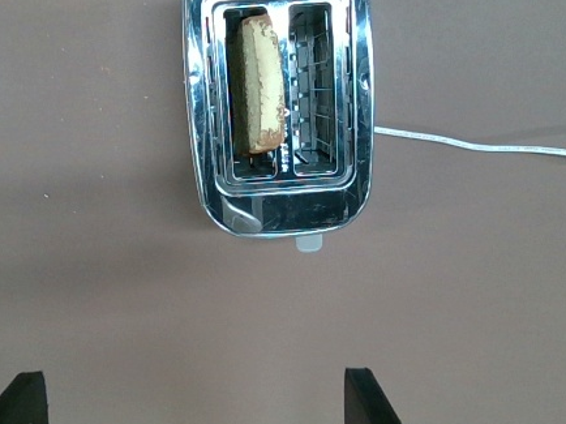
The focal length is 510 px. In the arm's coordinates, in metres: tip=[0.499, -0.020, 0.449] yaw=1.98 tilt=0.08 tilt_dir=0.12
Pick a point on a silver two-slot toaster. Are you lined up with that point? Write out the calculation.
Silver two-slot toaster: at (314, 108)
Going straight down, the gripper lands at: (221, 203)
Error right in the image ~ 0.094 m
Error up in the image ~ 0.077 m
Image right, in the arm's axes = (cos(yaw), sin(yaw)) = (cos(1.98), sin(1.98)) = (-0.398, 0.917)
Image up, in the arm's axes = (-sin(yaw), cos(yaw)) = (-0.917, -0.398)
Move = error right * image right + error up * image up = 0.094 * (-0.398, 0.917) + 0.077 * (-0.917, -0.398) = (-0.108, 0.056) m
Target = tip + move = (0.499, -0.020) + (-0.108, 0.056) = (0.391, 0.036) m
Distance to move = sqrt((-0.108)**2 + 0.056**2) = 0.122 m
Lined up (within 0.02 m)? 0.122 >= 0.02, so no
